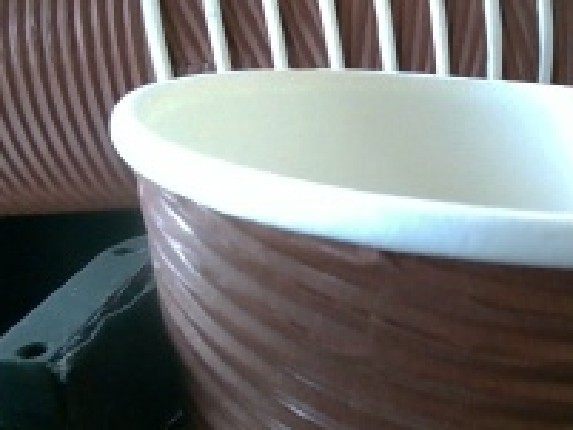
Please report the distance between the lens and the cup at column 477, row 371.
It's 53 mm away.
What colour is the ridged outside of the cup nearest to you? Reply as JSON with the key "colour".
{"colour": "brown"}
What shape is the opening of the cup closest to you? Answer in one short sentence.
The opening is round.
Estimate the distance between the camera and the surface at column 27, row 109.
That's 164 mm.
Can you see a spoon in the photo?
No, there's no spoon.
